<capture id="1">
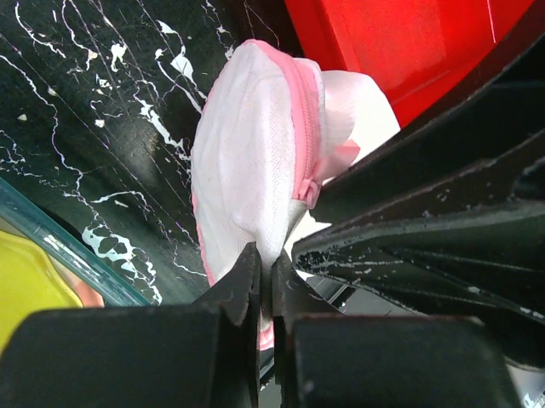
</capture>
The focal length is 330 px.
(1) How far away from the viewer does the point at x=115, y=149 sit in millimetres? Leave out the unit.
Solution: 262
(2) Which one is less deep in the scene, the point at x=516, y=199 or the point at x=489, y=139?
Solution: point at x=516, y=199
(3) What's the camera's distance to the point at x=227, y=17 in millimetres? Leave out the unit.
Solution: 278
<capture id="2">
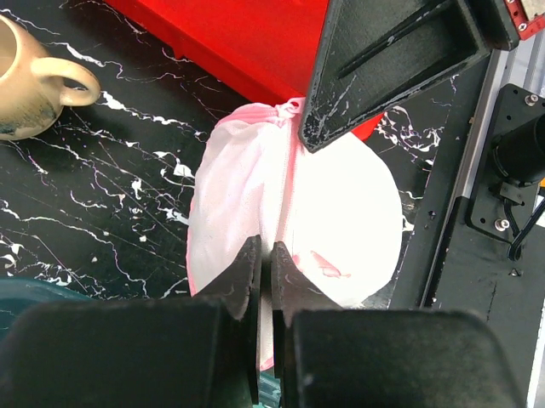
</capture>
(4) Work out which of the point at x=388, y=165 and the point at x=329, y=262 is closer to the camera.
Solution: point at x=329, y=262
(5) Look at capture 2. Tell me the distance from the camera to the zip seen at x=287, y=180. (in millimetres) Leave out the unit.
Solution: 152
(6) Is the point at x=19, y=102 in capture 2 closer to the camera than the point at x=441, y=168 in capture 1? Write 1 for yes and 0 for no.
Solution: 0
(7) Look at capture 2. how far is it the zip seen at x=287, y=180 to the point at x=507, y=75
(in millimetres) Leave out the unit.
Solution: 439
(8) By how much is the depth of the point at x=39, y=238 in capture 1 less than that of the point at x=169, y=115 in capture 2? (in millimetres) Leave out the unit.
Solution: 183
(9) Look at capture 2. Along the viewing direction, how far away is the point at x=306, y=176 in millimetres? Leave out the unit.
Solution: 170
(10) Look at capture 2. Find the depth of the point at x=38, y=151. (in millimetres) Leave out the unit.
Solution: 338
